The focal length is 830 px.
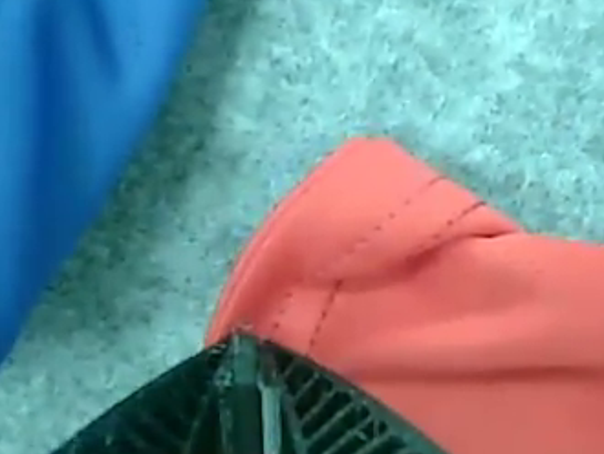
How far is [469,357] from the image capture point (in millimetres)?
120

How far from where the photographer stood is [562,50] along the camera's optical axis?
5.02 inches

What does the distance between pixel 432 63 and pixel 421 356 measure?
0.044m

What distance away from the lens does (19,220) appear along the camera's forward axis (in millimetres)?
98

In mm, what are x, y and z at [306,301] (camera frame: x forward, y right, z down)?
(121, 1, 11)

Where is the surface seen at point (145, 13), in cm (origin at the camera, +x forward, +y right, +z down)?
(10.6, -2.0, -2.7)

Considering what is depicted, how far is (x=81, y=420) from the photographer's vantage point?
0.414 ft

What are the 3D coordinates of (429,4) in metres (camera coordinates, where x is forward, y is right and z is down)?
(0.126, 0.019, -0.034)

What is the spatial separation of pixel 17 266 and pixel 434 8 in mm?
71

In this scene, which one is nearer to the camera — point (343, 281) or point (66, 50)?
point (66, 50)

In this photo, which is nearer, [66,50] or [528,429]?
[66,50]

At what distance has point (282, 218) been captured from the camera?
0.119 metres

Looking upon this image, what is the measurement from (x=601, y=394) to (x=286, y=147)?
0.193 ft

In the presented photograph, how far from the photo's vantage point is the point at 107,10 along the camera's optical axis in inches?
4.04

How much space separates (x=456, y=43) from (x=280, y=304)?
48mm

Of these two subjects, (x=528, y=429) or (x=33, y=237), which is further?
(x=528, y=429)

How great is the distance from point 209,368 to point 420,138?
0.047 metres

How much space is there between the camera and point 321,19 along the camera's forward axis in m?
0.125

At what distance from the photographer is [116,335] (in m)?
0.126

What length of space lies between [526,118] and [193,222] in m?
0.053

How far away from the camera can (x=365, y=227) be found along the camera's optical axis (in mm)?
117
